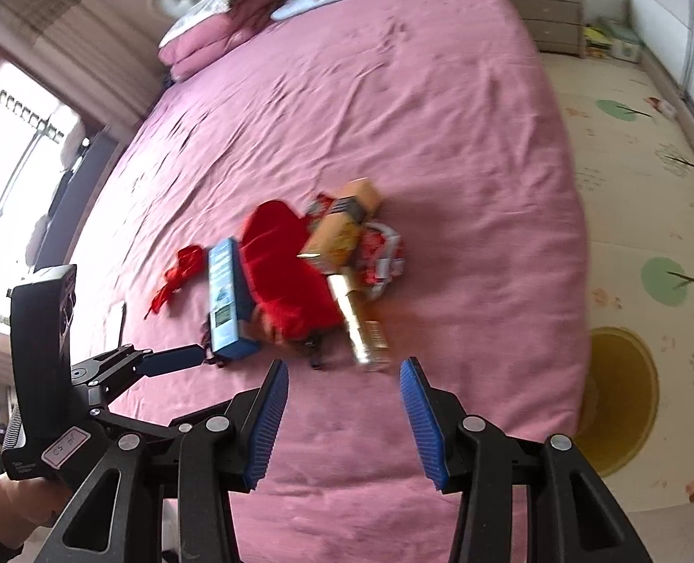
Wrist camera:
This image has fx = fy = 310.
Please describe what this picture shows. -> The picture shows a gripper with blue-padded fingers held over a bed with a pink sheet, on which a blue box, an orange-brown box, a shiny gold cylindrical item and some red fabric-like items are lying.
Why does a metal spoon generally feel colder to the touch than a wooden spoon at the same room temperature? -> Metal conducts heat away from the hand faster than wood does.
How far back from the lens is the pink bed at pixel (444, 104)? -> 0.414 metres.
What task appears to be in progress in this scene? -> A gripper appears to be approaching a group of small items on a bed, possibly to pick them up.
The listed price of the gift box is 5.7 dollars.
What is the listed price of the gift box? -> 5.7 dollars.
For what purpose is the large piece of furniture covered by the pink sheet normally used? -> Sleeping or resting.
